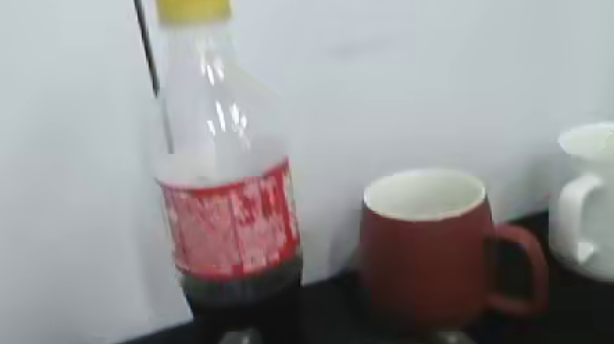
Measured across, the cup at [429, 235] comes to 0.101 m.
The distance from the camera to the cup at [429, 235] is 0.388 m.
